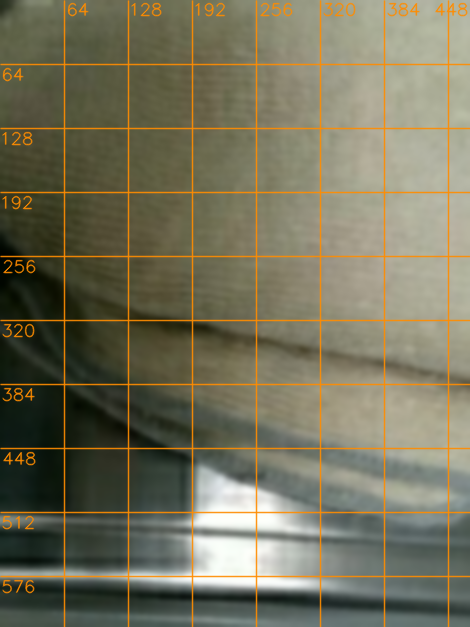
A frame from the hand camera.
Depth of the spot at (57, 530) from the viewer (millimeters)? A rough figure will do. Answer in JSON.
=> {"value_mm": 164}
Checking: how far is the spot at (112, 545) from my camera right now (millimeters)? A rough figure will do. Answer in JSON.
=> {"value_mm": 166}
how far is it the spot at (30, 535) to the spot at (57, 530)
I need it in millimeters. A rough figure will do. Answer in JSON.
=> {"value_mm": 5}
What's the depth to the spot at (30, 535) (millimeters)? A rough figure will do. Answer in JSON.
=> {"value_mm": 164}
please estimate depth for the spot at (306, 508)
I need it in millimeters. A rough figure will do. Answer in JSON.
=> {"value_mm": 170}
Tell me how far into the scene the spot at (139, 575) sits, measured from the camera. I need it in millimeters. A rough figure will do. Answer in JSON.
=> {"value_mm": 168}
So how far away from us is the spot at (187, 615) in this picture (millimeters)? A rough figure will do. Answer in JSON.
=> {"value_mm": 170}
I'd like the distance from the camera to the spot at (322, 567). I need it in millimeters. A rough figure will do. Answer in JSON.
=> {"value_mm": 171}
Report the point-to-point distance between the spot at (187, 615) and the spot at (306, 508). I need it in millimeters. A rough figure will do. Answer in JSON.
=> {"value_mm": 33}
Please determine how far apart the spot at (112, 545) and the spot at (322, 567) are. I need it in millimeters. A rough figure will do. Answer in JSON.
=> {"value_mm": 43}
